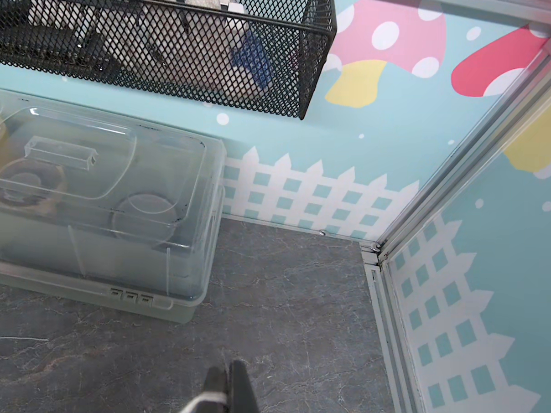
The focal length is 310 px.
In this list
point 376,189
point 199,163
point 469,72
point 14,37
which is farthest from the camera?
point 376,189

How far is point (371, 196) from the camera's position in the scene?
0.639m

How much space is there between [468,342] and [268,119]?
17.36 inches

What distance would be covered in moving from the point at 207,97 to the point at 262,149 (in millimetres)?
264

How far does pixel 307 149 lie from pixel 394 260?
32.4 centimetres

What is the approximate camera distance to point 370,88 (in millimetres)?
486

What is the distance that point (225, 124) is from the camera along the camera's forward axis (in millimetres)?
519

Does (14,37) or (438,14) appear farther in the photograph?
(438,14)

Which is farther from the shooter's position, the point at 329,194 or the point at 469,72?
the point at 329,194

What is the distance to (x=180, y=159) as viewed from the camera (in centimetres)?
39.8

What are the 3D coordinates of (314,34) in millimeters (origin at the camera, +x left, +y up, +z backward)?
(-28, 126, -255)

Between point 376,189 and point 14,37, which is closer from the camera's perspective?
point 14,37

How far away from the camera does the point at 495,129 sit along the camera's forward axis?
0.503 metres

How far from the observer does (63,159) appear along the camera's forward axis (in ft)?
1.140

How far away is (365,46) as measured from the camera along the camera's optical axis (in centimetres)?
44.4

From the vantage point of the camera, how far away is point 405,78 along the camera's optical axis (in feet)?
1.569

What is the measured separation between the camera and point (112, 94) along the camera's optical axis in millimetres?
469

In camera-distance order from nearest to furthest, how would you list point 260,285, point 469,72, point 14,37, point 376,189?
point 14,37 → point 469,72 → point 260,285 → point 376,189

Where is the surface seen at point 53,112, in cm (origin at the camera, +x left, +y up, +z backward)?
(31.0, 12.3, -38.7)

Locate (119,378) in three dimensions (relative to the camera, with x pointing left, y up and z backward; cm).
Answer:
(22.5, -23.1, -40.2)

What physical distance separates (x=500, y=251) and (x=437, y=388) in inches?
9.13

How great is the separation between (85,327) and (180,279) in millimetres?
206

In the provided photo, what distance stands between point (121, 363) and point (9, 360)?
0.501ft
